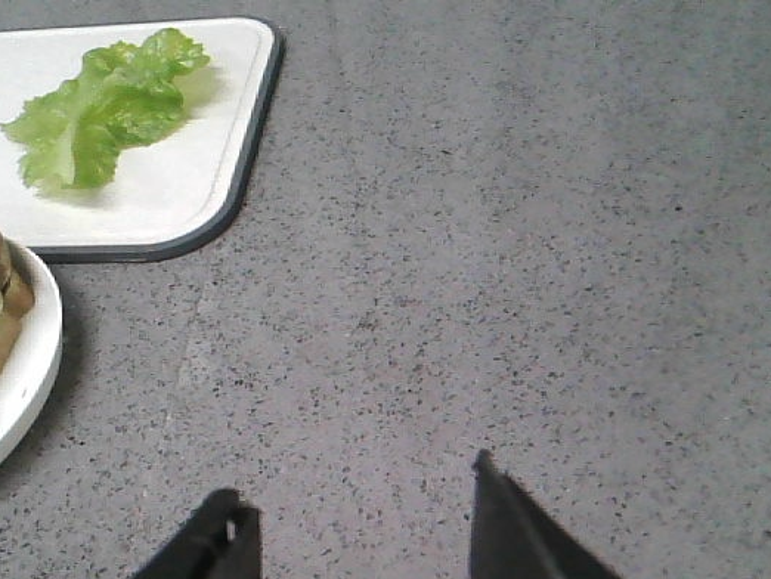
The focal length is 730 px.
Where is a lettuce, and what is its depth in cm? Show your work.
Position in the image: (123, 102)
Opposite edges: (21, 176), (193, 41)
Size in the image = √((193 − 21)² + (176 − 41)²) = 219 px
Real size ≈ 13.9 cm
Depth = focal length × real size ÷ size in the image = 730 × 13.9 ÷ 219 = 46.3 cm
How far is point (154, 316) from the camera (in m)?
0.357
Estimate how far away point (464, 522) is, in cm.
27.1
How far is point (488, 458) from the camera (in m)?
0.282
